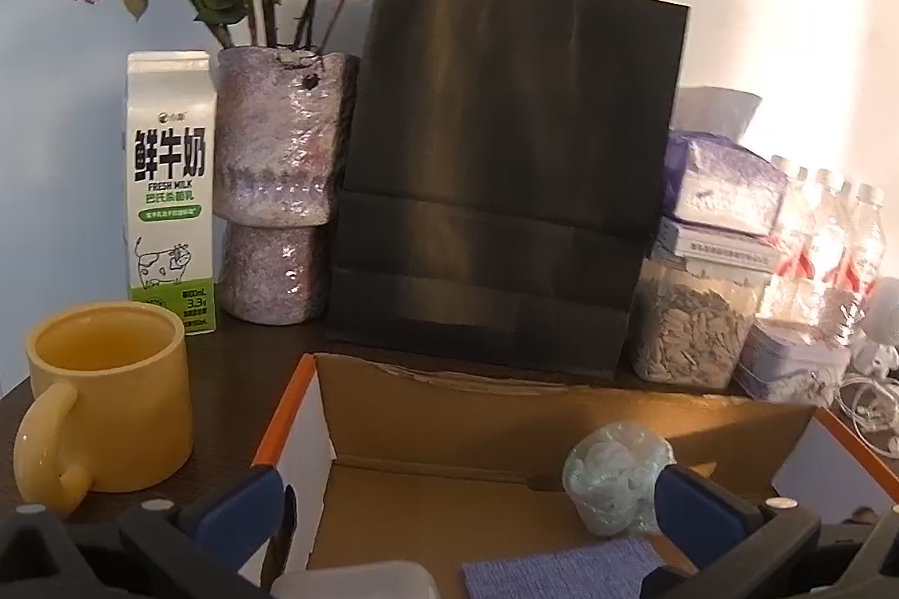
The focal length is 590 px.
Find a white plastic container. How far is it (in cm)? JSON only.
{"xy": [361, 594], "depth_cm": 18.1}
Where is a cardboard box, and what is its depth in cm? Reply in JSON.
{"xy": [552, 410], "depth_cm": 32.7}
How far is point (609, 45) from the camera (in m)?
0.416
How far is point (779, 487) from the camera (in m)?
0.353
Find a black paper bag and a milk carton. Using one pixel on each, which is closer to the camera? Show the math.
Black paper bag: at (505, 171), depth: about 45.6 cm
Milk carton: at (169, 188), depth: about 40.0 cm
Depths: 40.0 < 45.6
Answer: milk carton
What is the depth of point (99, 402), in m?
0.244
